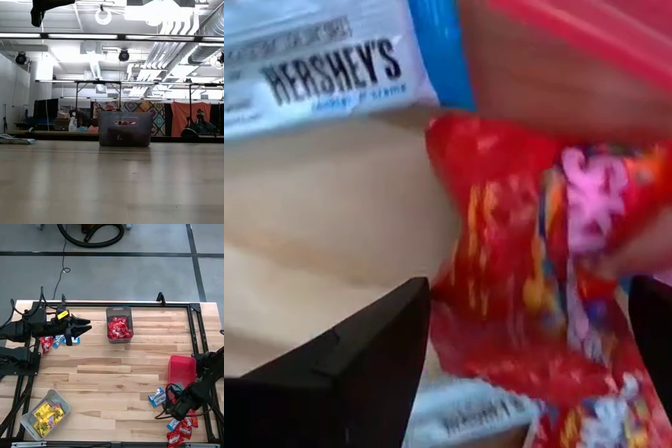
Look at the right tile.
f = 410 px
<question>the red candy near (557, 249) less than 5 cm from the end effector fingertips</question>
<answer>yep</answer>
